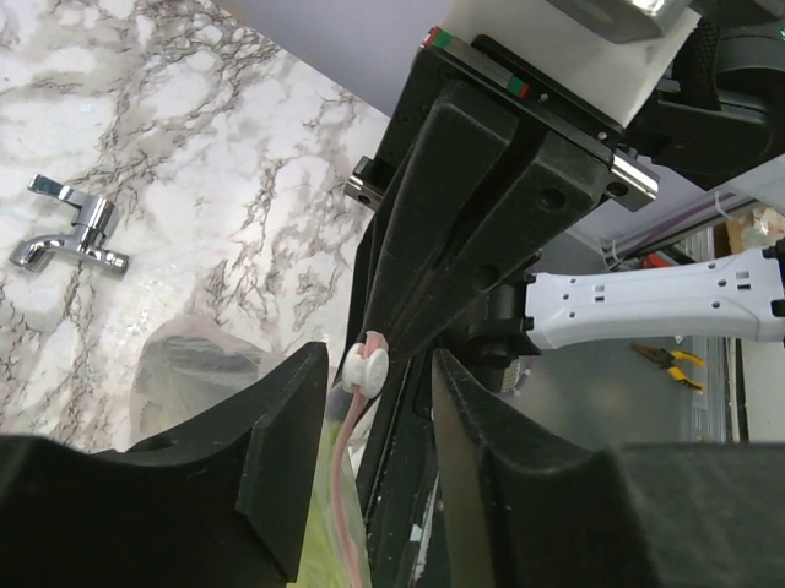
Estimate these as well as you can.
### How far are the fingers' ends from the small metal tap located at column 93, row 223? No need to be exact. Don't use digits.
Thirty-eight centimetres

